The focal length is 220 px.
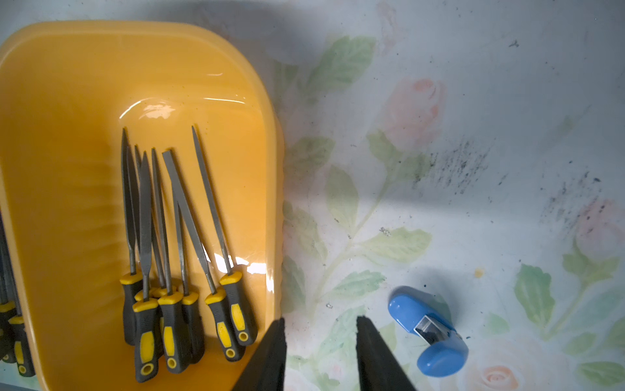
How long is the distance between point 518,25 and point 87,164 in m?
0.318

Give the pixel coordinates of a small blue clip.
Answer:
(425, 324)

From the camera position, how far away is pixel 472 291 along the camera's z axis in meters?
0.179

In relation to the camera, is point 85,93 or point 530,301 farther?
point 530,301

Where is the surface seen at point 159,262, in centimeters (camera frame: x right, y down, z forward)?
(-13.6, 4.8, 19.1)

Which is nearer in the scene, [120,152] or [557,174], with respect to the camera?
[557,174]

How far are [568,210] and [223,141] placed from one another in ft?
0.871

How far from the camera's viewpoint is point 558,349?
0.180 metres

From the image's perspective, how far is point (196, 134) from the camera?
0.174 metres

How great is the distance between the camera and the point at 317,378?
20.5 cm

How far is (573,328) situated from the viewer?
0.176 m

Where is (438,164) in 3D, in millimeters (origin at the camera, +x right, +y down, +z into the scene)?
(93, -27, 165)

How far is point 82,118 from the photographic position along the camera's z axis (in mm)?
158

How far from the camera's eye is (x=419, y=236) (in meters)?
0.176

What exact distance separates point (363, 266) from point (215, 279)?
0.424ft

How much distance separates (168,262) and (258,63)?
167 millimetres

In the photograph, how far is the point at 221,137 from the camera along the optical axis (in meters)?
0.174

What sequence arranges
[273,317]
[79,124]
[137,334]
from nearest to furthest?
[273,317] < [79,124] < [137,334]
